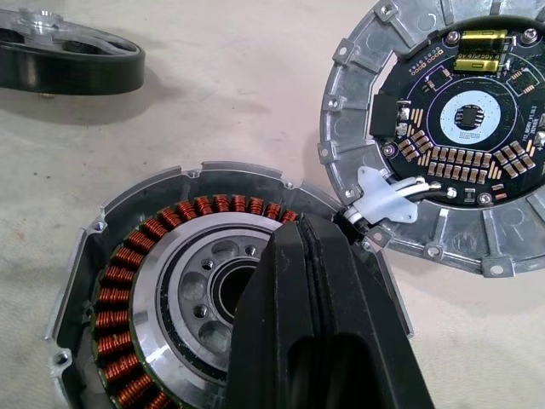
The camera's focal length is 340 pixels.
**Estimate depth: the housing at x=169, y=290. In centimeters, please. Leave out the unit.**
8.8

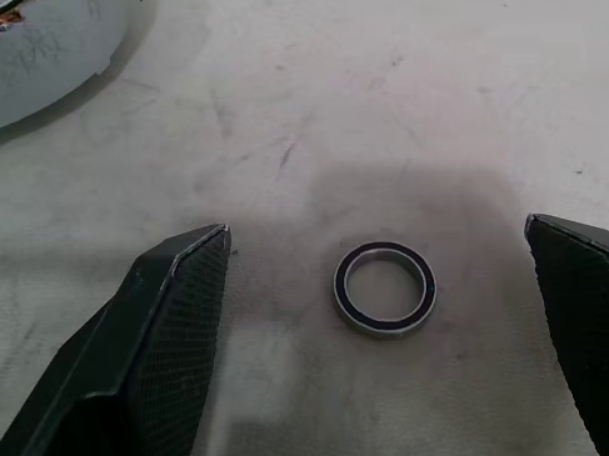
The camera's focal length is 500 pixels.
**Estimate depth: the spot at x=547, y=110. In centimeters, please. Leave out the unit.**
13.1

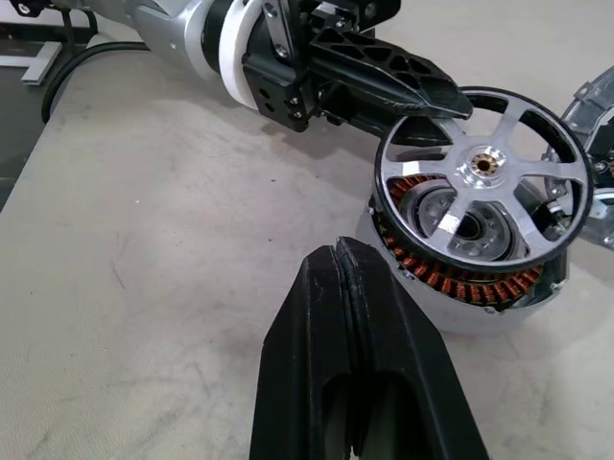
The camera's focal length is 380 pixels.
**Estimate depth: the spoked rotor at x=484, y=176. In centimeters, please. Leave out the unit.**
14.2

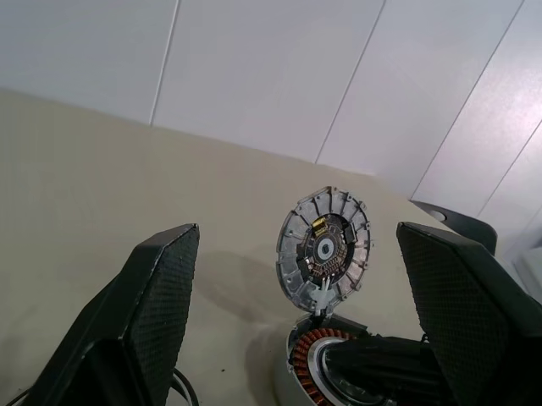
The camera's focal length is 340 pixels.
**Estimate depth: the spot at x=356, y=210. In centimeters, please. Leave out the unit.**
25.1

